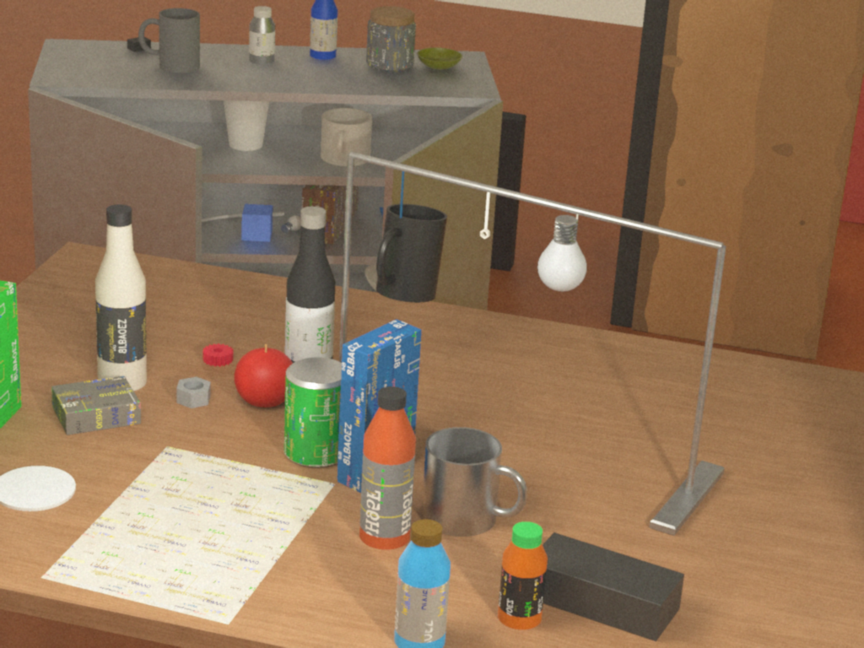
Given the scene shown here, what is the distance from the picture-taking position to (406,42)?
3.260 m

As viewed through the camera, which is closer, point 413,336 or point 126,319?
point 413,336

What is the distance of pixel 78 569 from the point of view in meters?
1.922

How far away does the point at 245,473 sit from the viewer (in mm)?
2114

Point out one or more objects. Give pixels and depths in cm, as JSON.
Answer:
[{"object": "bottle", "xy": [523, 578], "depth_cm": 184.3}]

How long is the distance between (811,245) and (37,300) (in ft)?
6.569

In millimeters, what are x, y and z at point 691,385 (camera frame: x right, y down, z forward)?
(333, 79, 2377)

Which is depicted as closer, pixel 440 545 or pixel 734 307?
pixel 440 545

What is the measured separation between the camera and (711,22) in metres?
3.823

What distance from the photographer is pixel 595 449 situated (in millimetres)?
2212

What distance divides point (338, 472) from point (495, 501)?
19.2cm

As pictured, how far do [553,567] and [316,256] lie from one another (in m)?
0.544

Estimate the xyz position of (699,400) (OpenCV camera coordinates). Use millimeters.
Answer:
(298, 85, 2054)

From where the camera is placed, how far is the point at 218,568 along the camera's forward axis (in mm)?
1939

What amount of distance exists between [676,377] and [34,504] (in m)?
0.847

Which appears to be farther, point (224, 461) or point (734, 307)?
point (734, 307)

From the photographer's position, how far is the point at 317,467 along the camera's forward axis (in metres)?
2.134

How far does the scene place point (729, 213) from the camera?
3985mm
